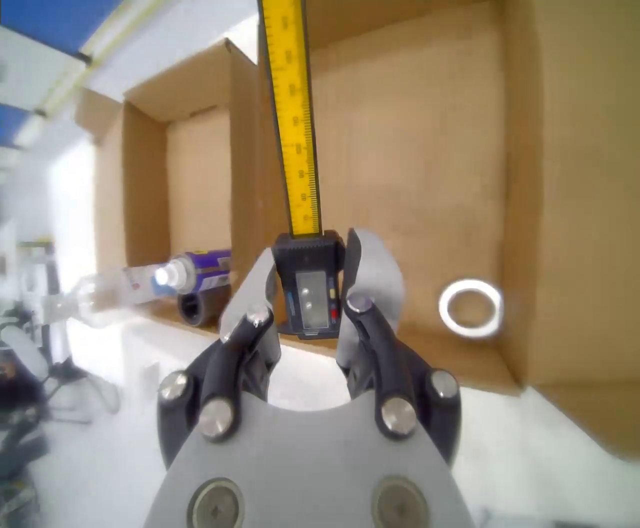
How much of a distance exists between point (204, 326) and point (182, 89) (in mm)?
303

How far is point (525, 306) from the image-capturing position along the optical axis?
0.158 meters

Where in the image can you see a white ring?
(469,309)

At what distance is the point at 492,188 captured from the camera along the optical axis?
203 mm

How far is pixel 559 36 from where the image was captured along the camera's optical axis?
12.8cm

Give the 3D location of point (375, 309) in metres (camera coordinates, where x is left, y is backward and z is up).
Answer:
(-0.021, -0.087, -0.020)

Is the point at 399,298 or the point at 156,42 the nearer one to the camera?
the point at 399,298

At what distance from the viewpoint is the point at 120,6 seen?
1.817 metres

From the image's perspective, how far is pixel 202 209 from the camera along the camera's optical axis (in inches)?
14.33

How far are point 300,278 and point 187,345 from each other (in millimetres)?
386

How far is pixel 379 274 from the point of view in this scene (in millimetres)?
99

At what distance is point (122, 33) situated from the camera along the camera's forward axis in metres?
1.892

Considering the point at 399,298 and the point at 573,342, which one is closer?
the point at 399,298

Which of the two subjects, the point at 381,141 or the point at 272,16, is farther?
the point at 381,141

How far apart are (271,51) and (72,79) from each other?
4.014 meters

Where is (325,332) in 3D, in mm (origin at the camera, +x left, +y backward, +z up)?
(-5, -135, -44)

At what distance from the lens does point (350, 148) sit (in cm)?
25.7

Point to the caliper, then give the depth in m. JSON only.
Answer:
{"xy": [294, 150], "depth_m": 0.100}

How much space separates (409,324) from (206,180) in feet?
1.096
